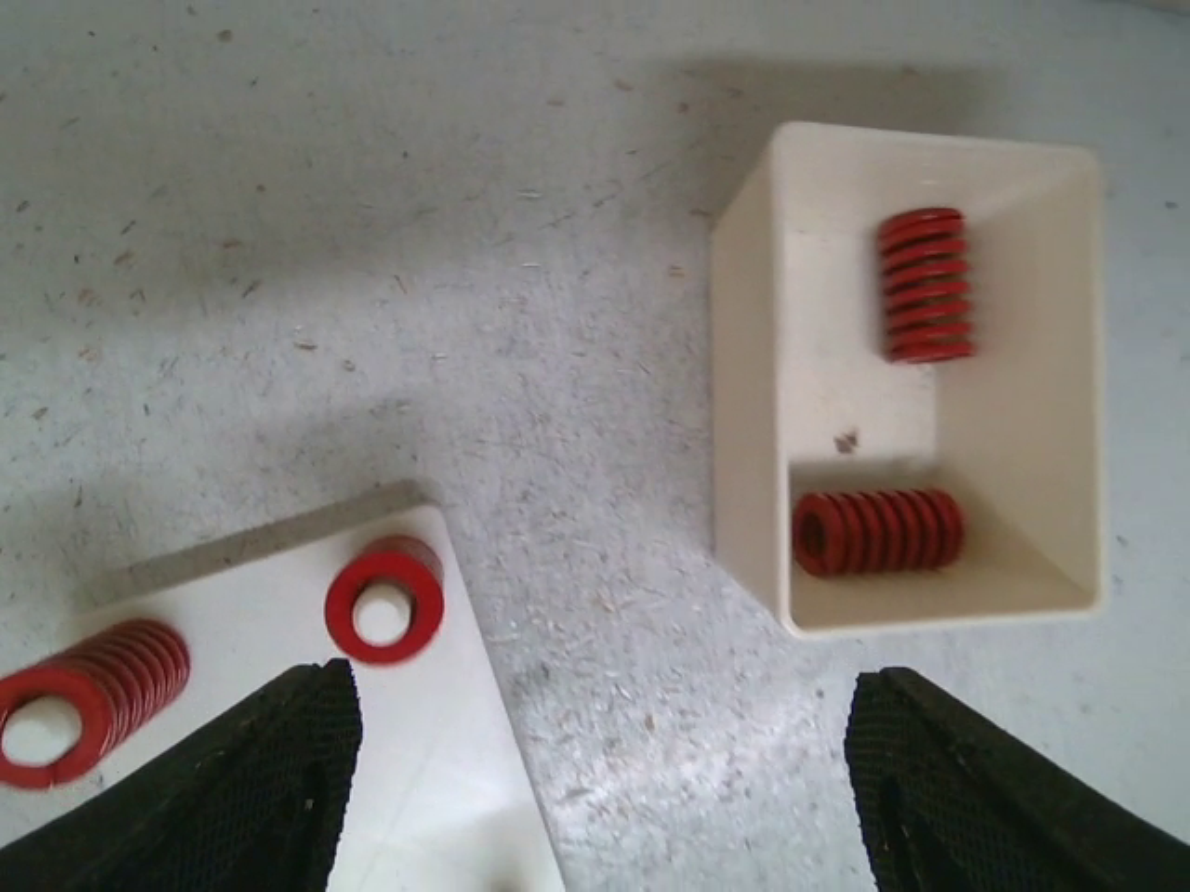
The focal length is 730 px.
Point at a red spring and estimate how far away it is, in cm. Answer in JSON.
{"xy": [923, 268], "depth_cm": 26.0}
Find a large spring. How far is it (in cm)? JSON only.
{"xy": [121, 673], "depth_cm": 18.3}
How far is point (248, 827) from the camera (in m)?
0.068
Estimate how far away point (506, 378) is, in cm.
25.7
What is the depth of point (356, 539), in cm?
23.5
